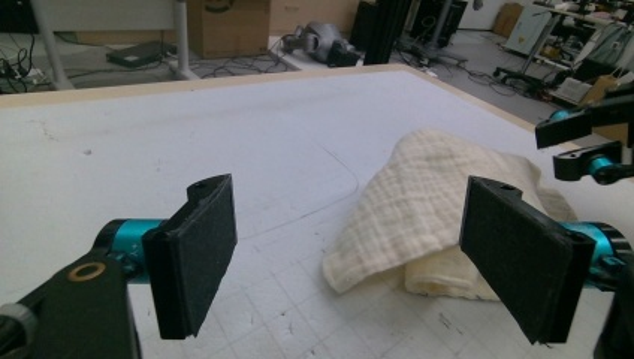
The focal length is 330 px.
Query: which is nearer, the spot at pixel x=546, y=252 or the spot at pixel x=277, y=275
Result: spot at pixel x=546, y=252
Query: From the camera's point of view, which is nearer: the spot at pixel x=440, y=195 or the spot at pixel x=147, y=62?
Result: spot at pixel x=440, y=195
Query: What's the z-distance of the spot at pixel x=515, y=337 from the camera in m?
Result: 0.192
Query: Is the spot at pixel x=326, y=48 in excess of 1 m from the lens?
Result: Yes
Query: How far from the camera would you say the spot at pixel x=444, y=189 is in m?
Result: 0.208
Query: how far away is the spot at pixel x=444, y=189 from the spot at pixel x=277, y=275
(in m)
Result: 0.119
